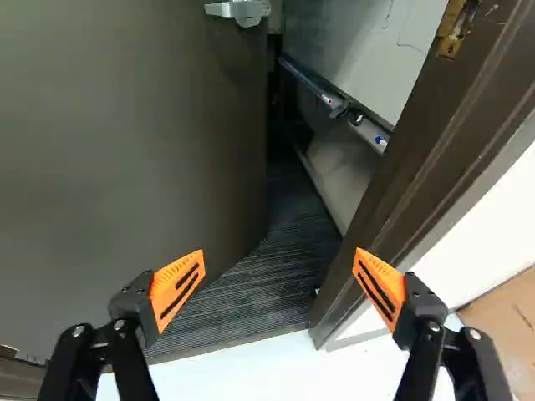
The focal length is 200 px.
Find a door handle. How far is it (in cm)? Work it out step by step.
Position in the image: (247, 12)
Opposite edges: (206, 13), (268, 13)
Apparent size = 268 - 206 = 62 px
True size ≈ 14.2 cm
Depth = focal length × true size / apparent size = 200 × 14.2 / 62 = 45.8 cm
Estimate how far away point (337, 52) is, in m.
0.96
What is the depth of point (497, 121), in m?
0.18
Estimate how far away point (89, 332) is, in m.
0.10
